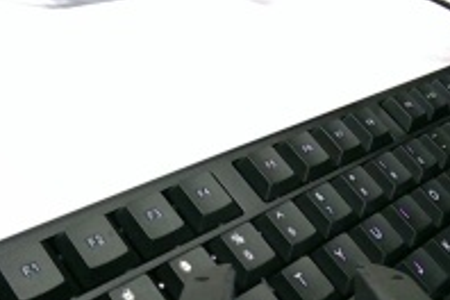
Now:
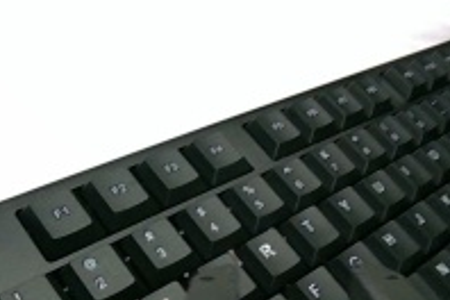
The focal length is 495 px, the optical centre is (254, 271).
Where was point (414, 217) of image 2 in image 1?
[413, 265]
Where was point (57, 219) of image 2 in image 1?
[26, 277]
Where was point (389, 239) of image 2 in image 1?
hidden
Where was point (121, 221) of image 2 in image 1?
[97, 278]
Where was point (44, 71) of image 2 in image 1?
[19, 96]
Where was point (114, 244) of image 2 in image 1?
out of view
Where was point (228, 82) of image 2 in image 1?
[218, 108]
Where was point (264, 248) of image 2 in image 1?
out of view
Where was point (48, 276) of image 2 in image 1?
out of view
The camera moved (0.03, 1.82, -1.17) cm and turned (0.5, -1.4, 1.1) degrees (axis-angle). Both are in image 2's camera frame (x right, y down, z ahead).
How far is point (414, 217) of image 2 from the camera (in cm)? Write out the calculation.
Same point in image 1: (413, 265)
Lens distortion: small
With the camera's turn undone = (413, 265) rotated by (-0.5, 1.4, -1.1) degrees = (426, 266)
Disparity in y = 266 - 217 = 49 px
Pixels from centre = 266 - 271 = -5 px
Depth = (focal length * move down - pixels from centre * move ahead) / disparity = (495 * 1.82 - (-5) * (-1.17)) / 49 = (900.9 - 5.85) / 49 = 895.05 / 49 = 18.3 cm
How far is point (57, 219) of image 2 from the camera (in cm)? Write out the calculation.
Same point in image 1: (26, 277)
Lens distortion: small
With the camera's turn undone = (26, 277) rotated by (-0.5, 1.4, -1.1) degrees = (41, 285)
Disparity in y = 285 - 219 = 66 px
Pixels from centre = 285 - 271 = 14 px
Depth = (focal length * move down - pixels from centre * move ahead) / disparity = (495 * 1.82 - 14 * (-1.17)) / 66 = (900.9 - (-16.38)) / 66 = 917.28 / 66 = 13.9 cm
